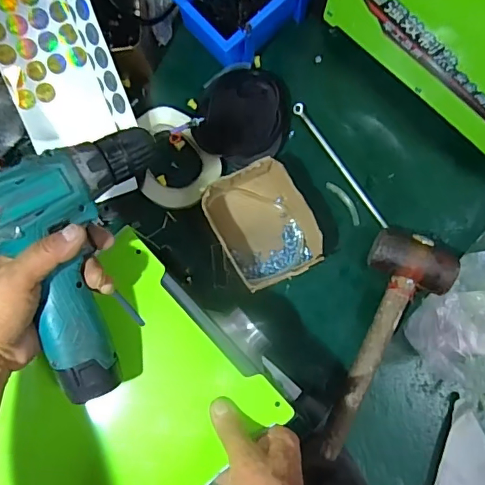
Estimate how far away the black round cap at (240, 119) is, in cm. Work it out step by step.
Endpoints: (237, 66), (236, 170)
Real size ≈ 12.9 cm
Size in pixels = sqrt((237 - 236)^2 + (170 - 66)^2) = 104 px
Focal length ≈ 480 px
Distance from the camera = focal length * real size / size in pixels = 480 * 12.9 / 104 = 59.5 cm
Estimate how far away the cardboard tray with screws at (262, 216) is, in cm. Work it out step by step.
Endpoints: (237, 171), (292, 277)
Real size ≈ 14.4 cm
Size in pixels = sqrt((292 - 237)^2 + (277 - 171)^2) = 119 px
Distance from the camera = focal length * real size / size in pixels = 480 * 14.4 / 119 = 58.1 cm
